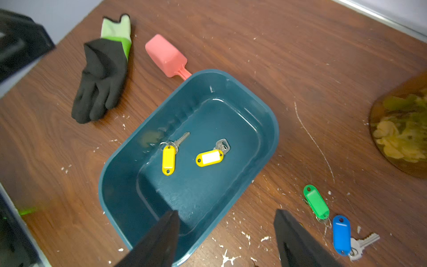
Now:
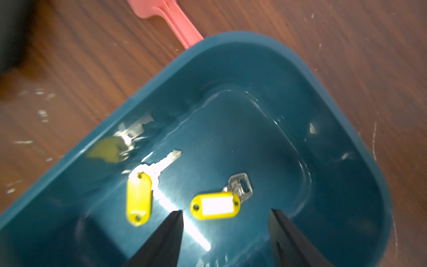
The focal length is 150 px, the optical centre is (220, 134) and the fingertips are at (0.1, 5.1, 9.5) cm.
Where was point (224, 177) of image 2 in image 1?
[213, 143]
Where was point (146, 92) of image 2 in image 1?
[165, 102]
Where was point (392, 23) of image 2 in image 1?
[290, 55]
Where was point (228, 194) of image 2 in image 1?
[216, 150]
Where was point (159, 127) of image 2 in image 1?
[178, 118]
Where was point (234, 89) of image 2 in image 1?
[213, 97]
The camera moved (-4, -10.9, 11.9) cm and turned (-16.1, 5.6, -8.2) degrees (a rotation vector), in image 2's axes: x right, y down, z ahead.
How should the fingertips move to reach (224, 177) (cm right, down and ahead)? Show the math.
Match in image 1: (213, 143)
Lens distortion: small
Corrected for the turn = (213, 143) rotated by (16.1, -5.6, 8.2) degrees = (200, 98)
Shift in y = 98 - 177 = -79 px
Pixels from centre = 98 - 134 = -36 px
Depth = (focal length · move down - pixels from centre · move ahead) / shift = (150 · (-10.9) - (-36) · 11.9) / (-79) = (-1635 - (-428.4)) / (-79) = -1206.6 / (-79) = 15.3 cm
Right of the camera ≈ 0.4 cm
Down from the camera ≈ 4.1 cm
Offset = (right, down, depth) - fingertips = (0.4, 4.1, 15.3) - (0.1, 5.1, 9.5) = (0.3, -1.0, 5.8) cm
Is that point where the fingertips would close? no
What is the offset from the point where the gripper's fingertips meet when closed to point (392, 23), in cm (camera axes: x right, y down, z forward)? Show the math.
Match in image 1: (290, 55)
Lens distortion: small
Corrected for the turn = (290, 55) rotated by (16.1, -5.6, 8.2) degrees = (300, 9)
Shift in x = 300 - 392 = -92 px
Pixels from centre = 300 - 220 = 80 px
Depth = (focal length · move right - pixels from centre · move ahead) / shift = (150 · (-4) - 80 · 11.9) / (-92) = (-600 - 952) / (-92) = -1552 / (-92) = 16.9 cm
Right of the camera ≈ 19.4 cm
Down from the camera ≈ -11.8 cm
Offset = (right, down, depth) - fingertips = (19.4, -11.8, 16.9) - (0.1, 5.1, 9.5) = (19.3, -16.9, 7.4) cm
Is that point where the fingertips would close? no
